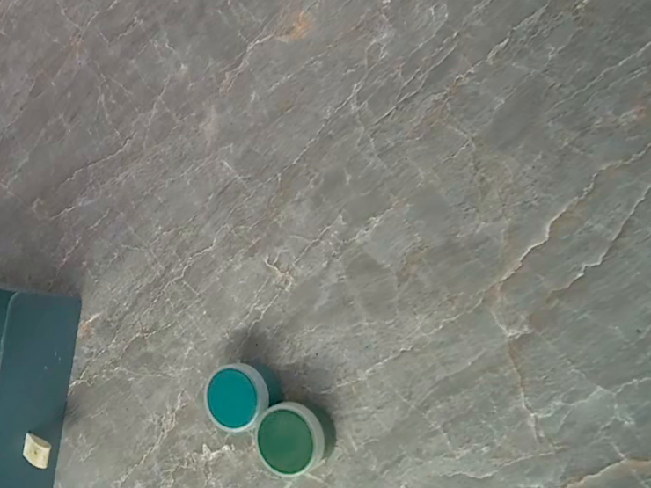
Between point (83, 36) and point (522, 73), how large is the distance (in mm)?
298

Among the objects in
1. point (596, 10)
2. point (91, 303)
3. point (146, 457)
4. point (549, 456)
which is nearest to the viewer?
point (549, 456)

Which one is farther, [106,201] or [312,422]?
[106,201]

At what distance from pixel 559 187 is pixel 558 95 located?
4.3cm

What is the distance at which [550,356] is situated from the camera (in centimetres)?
32.2

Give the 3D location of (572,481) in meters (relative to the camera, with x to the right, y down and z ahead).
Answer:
(0.102, 0.099, 0.314)

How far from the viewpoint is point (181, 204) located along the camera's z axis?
1.255 ft

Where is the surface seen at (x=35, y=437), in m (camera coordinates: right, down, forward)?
(-0.188, 0.120, 0.355)

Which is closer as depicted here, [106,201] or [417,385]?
[417,385]

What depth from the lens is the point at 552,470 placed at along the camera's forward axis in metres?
0.315

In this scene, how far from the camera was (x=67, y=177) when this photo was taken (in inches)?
16.23

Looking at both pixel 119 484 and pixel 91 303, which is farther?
pixel 91 303

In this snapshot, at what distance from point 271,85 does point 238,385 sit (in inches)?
6.81

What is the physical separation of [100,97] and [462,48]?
0.785 feet

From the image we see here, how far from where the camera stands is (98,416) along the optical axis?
0.378m

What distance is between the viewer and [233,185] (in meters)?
0.375

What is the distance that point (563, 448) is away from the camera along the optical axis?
316mm

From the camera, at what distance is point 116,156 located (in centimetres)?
40.2

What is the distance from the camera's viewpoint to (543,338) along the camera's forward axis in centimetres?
32.3

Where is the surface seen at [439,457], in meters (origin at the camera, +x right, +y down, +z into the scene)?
(0.050, 0.098, 0.327)

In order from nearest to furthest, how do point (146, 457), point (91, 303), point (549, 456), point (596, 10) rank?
point (549, 456) < point (596, 10) < point (146, 457) < point (91, 303)

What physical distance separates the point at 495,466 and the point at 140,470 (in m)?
0.200

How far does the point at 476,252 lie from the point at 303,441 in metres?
0.125
